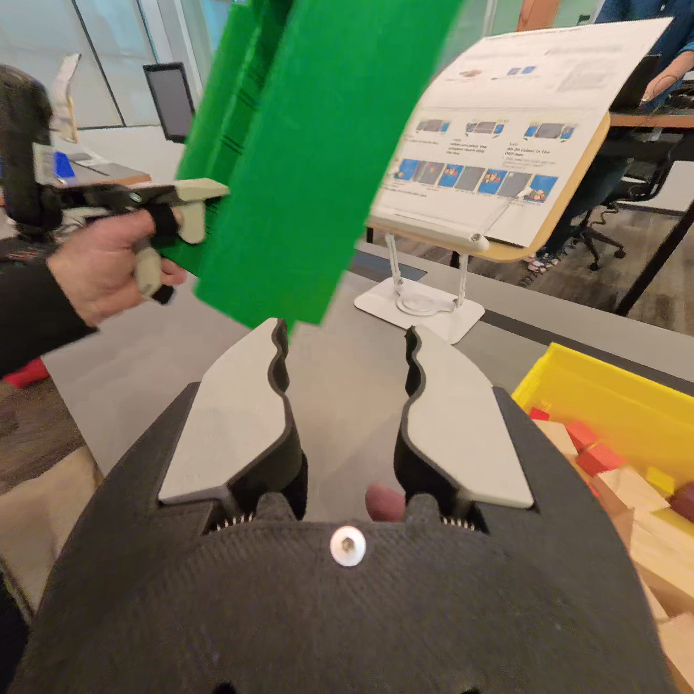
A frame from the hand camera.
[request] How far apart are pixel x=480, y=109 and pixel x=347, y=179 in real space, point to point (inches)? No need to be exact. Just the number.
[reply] 17
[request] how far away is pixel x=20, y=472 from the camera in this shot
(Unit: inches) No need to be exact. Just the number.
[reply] 41
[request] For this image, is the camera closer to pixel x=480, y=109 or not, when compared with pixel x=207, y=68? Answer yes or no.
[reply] yes
